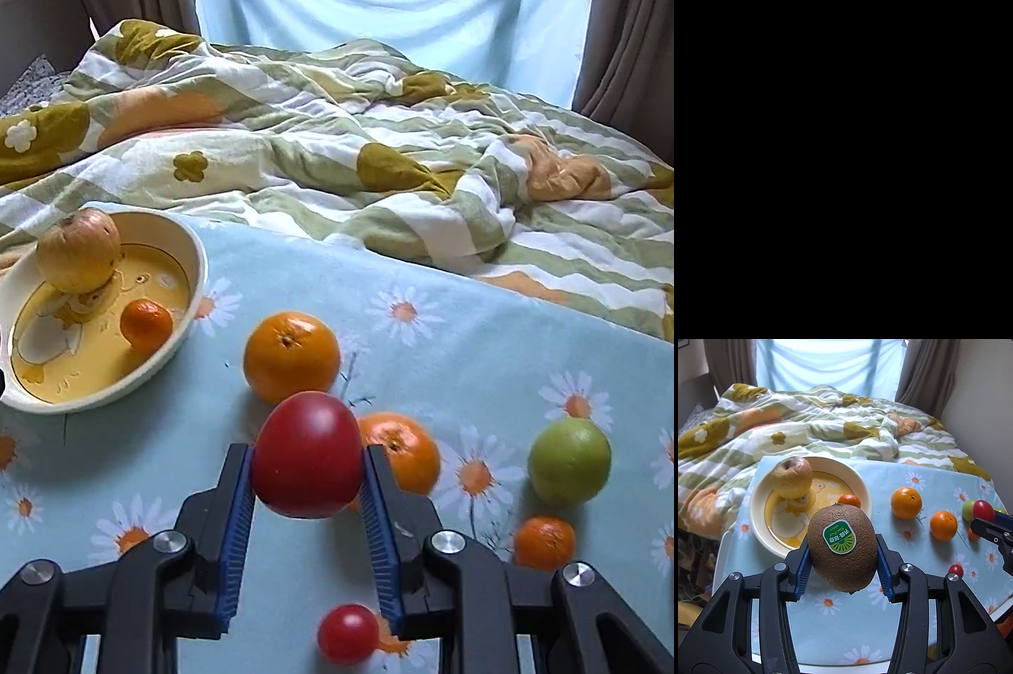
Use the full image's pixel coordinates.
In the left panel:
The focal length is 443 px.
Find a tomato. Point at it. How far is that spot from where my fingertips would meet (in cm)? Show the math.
Where the fingertips would meet: at (307, 469), depth ≈ 12.9 cm
Tomato: at (307, 454), depth ≈ 10.5 cm
Forward = object depth - fingertip depth = 10.5 - 12.9 = -2.4 cm
Right of the fingertips ≈ 0.0 cm
Down from the fingertips ≈ -1.1 cm
Straight-line distance = sqrt(forward^2 + right^2 + down^2) = sqrt((-2.4)^2 + 0.0^2 + (-1.1)^2) = 2.6 cm
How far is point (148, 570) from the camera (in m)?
0.066
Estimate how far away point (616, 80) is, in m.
0.839
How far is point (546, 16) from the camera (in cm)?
91.2
